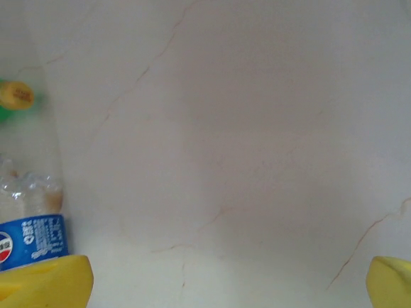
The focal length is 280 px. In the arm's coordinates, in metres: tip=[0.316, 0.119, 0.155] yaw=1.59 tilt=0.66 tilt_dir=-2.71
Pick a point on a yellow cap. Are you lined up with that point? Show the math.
Yellow cap: pixel (15, 95)
Where the gripper would land if it went straight down: (280, 234)
Error right in the image ≈ -0.269 m
Error up in the image ≈ 0.136 m
Image right, in the arm's axes = (cos(yaw), sin(yaw)) = (cos(1.59), sin(1.59)) = (-0.019, 1.000)
Image up, in the arm's axes = (-sin(yaw), cos(yaw)) = (-1.000, -0.019)
Move = error right × image right + error up × image up = -0.269 × (-0.019, 1.000) + 0.136 × (-1.000, -0.019) = (-0.131, -0.272) m
Goal = tip + move = (0.316, 0.119) + (-0.131, -0.272) = (0.185, -0.153) m
Distance to move = √((-0.131)² + (-0.272)²) = 0.302 m
Lined up (within 0.02 m)? 0.302 ≥ 0.02, so no
